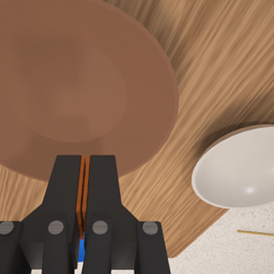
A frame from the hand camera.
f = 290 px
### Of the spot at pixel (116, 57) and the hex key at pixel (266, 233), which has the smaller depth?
The spot at pixel (116, 57).

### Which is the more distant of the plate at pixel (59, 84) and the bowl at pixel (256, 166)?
The bowl.

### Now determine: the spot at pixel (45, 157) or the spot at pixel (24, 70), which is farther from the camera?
The spot at pixel (45, 157).

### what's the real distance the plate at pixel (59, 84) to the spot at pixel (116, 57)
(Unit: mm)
Approx. 51 mm.

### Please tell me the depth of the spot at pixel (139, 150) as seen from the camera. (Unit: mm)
Approx. 259 mm.

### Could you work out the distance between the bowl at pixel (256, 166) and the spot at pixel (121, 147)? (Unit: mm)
Approx. 142 mm.

